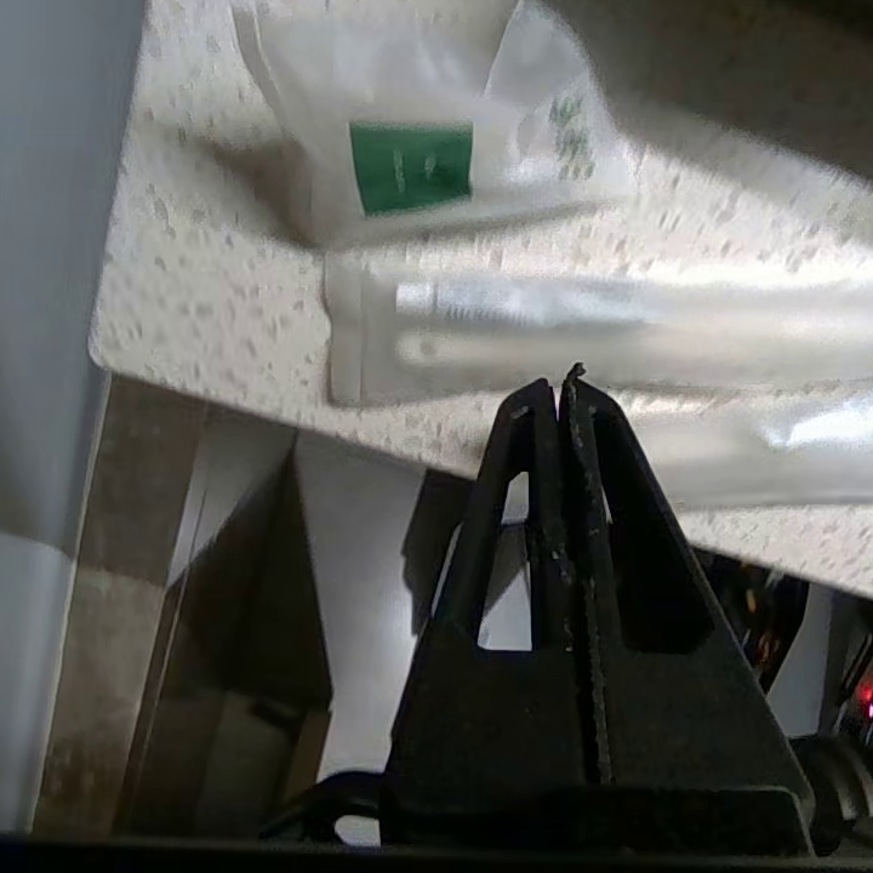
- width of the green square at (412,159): 2.8 cm
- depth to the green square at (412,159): 18.6 cm
